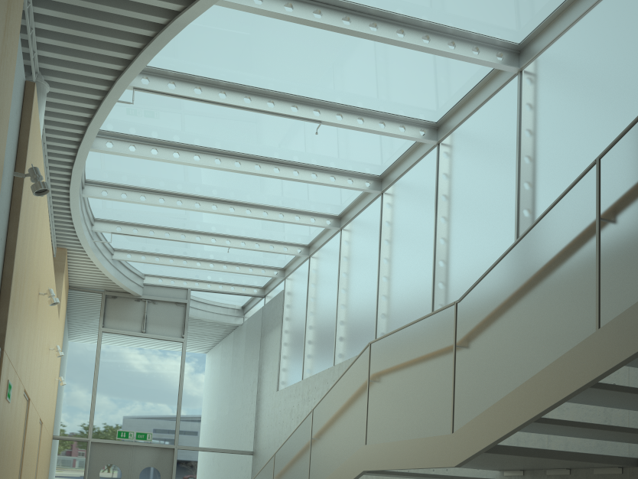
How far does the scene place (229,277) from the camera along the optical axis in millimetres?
16156

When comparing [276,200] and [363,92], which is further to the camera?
[276,200]

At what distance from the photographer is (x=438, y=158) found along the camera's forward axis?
932 cm

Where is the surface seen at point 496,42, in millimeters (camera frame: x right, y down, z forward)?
(1893, -2012, 7807)

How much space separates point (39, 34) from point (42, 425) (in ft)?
19.3

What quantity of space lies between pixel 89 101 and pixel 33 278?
2427mm

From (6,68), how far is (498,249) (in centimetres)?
525

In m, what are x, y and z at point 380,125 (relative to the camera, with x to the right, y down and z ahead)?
(0.81, -1.45, 9.42)

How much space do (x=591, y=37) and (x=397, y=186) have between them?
394 centimetres

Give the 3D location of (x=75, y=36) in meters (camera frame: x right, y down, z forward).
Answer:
(-2.34, -1.87, 6.89)

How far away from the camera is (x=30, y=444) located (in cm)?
773

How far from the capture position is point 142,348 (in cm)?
1537

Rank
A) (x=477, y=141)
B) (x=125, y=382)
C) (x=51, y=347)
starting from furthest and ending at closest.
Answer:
1. (x=125, y=382)
2. (x=51, y=347)
3. (x=477, y=141)

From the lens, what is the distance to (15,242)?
4869mm

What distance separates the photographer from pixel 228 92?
8515 millimetres

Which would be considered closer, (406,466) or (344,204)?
(406,466)

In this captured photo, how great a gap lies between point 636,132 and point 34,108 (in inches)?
167

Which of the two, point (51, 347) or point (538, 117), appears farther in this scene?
point (51, 347)

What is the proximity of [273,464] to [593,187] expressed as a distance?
609 cm

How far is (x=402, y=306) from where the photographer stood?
30.8 ft

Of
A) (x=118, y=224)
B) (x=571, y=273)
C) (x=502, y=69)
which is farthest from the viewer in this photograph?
(x=118, y=224)

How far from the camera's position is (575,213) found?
13.1ft

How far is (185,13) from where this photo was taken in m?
6.43
